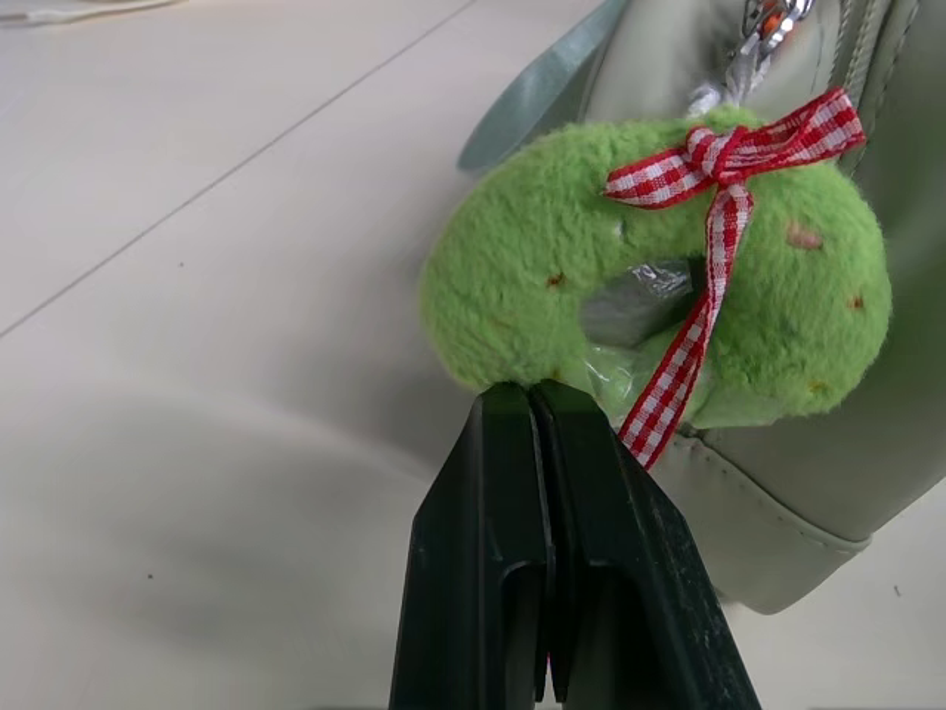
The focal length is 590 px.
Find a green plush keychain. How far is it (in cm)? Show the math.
Location: (559, 222)
Endpoints: (426, 325), (882, 251)
Apparent size = sqrt((882 - 426)^2 + (325 - 251)^2) = 462 px
Actual size ≈ 6.9 cm
Distance from the camera = focal length * actual size / apparent size = 590 * 6.9 / 462 = 8.8 cm
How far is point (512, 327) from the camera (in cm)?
9.2
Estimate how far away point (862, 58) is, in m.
0.10
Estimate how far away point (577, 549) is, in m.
0.06
